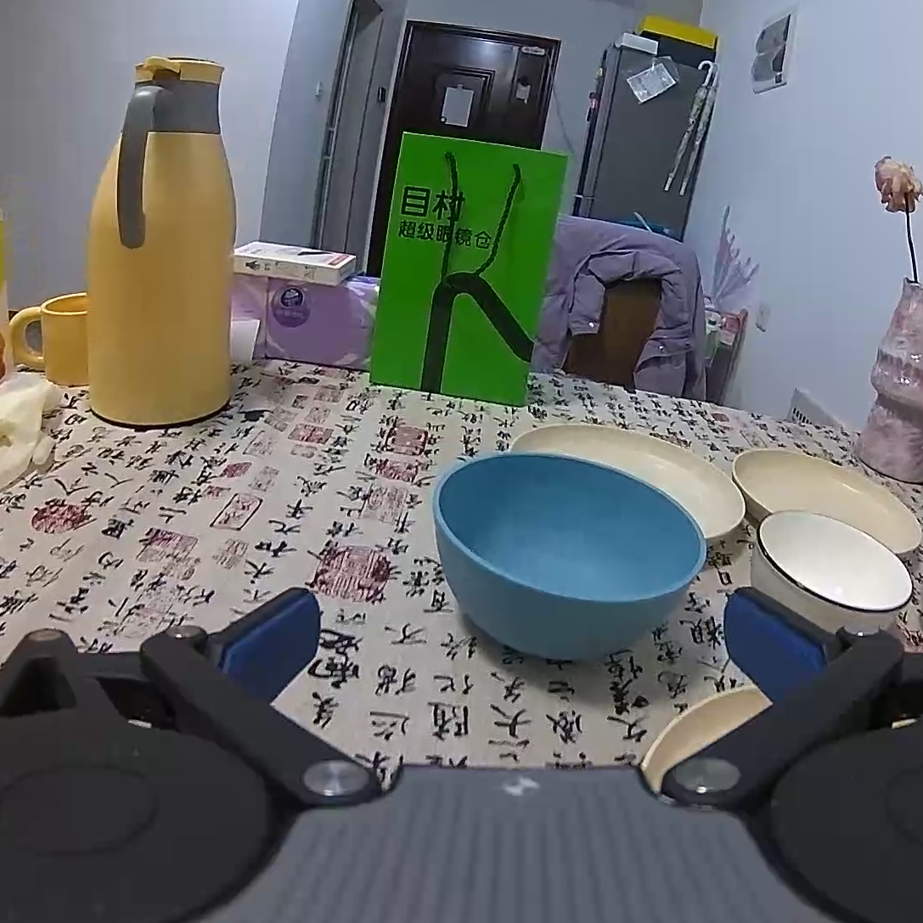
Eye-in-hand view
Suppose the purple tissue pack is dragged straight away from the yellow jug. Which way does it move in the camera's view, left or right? right
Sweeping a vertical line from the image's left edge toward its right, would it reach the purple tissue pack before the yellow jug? no
